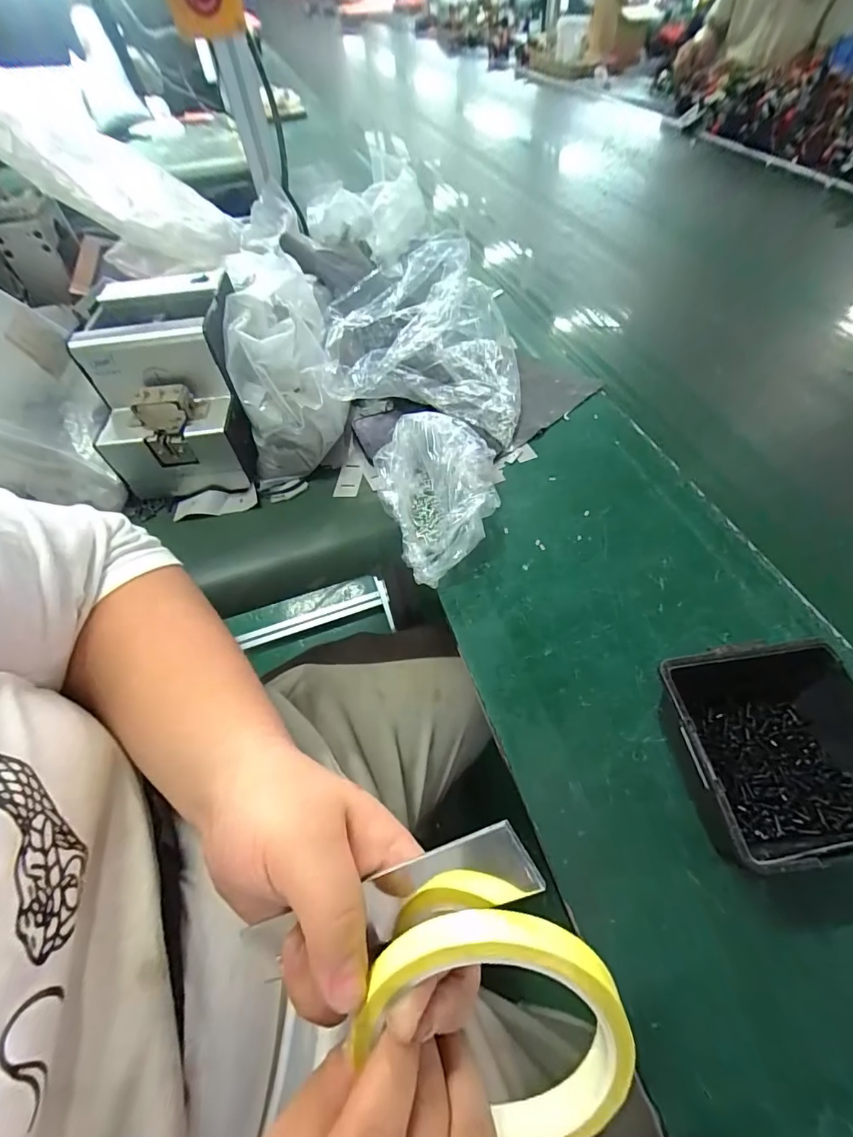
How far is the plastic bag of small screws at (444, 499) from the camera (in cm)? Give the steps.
Edges: (432, 411), (432, 588)
Actual size ~ 16.8 cm
Apparent size = 588 - 411 = 177 px
Focal length ~ 460 px
Distance from the camera = focal length * actual size / apparent size = 460 * 16.8 / 177 = 43.7 cm
